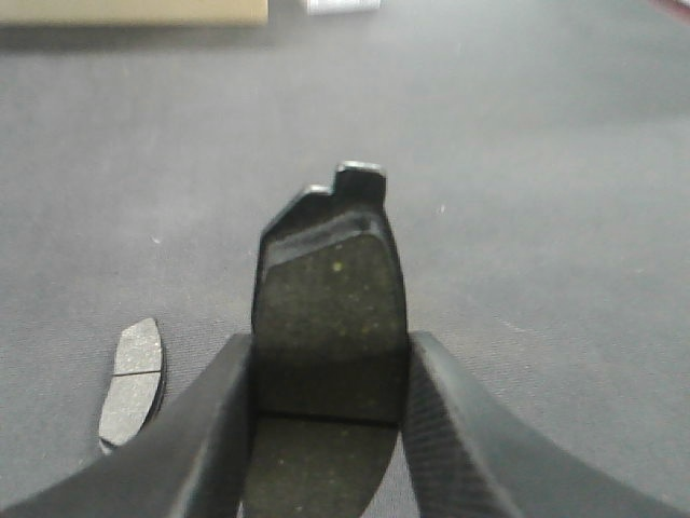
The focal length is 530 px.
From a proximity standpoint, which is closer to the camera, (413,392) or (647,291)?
(413,392)

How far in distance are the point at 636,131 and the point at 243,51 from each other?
0.552 meters

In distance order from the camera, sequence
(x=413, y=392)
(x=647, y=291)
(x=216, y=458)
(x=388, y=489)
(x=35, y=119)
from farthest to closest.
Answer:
1. (x=35, y=119)
2. (x=647, y=291)
3. (x=388, y=489)
4. (x=413, y=392)
5. (x=216, y=458)

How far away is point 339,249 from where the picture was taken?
0.365 ft

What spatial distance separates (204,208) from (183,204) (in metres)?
0.022

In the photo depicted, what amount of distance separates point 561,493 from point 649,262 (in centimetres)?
48.6

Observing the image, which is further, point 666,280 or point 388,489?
point 666,280

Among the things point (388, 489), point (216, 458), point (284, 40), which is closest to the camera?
point (216, 458)

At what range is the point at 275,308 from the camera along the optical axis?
0.370 ft

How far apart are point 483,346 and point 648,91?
0.538 m

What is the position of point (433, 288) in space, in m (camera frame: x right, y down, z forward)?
(0.087, 0.045, 0.451)

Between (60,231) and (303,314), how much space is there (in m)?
0.456

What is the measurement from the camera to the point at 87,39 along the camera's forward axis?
0.839 metres

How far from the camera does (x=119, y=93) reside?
704 mm

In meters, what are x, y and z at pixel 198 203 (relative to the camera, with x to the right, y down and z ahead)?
(-0.132, -0.032, 0.532)

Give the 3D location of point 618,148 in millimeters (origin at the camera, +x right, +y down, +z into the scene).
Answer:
(333, -101, 623)

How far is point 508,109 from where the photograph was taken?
691mm

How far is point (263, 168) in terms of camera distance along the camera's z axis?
57.9 cm

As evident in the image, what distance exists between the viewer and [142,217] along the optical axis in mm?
514

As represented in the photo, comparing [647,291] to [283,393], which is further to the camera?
[647,291]

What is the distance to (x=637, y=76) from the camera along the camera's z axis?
0.772m

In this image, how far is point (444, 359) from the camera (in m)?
0.106

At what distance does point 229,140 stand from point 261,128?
0.149ft
